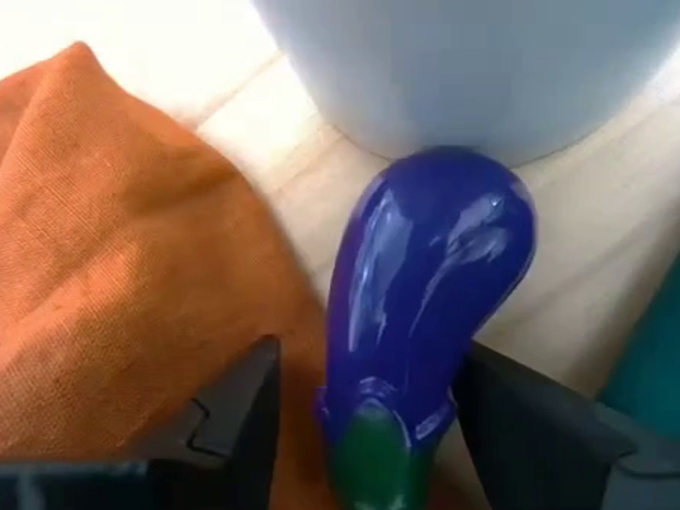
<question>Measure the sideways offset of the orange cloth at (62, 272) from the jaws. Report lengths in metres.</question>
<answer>left 0.06</answer>
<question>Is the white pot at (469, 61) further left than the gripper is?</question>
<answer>No</answer>
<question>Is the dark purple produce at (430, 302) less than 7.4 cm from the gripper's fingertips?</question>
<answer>Yes</answer>
